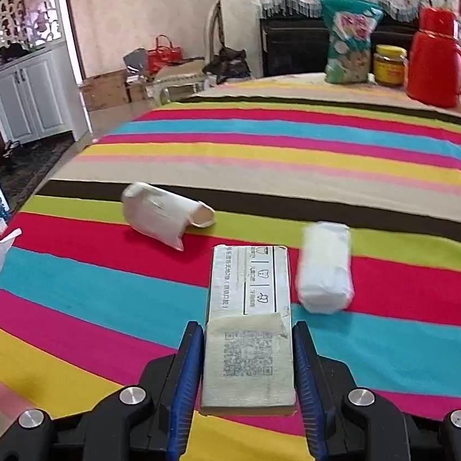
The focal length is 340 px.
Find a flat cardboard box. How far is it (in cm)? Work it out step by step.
Position in the image: (249, 327)
Edges: (205, 329), (291, 329)
Apparent size = 291 - 205 = 86 px
Real size ≈ 3.0 cm
Distance from the camera = focal length × real size / apparent size = 340 × 3.0 / 86 = 11.9 cm
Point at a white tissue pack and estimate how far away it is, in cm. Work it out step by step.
Position in the image: (325, 267)
Edges: (297, 268), (350, 268)
Apparent size = 350 - 297 = 53 px
Real size ≈ 4.2 cm
Distance from the camera = focal length × real size / apparent size = 340 × 4.2 / 53 = 26.9 cm
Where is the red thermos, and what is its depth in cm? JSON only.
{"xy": [437, 58], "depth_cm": 57.7}
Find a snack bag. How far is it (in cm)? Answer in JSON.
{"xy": [349, 42], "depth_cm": 68.0}
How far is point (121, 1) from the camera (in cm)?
300.7
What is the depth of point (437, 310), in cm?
24.6
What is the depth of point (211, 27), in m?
2.312
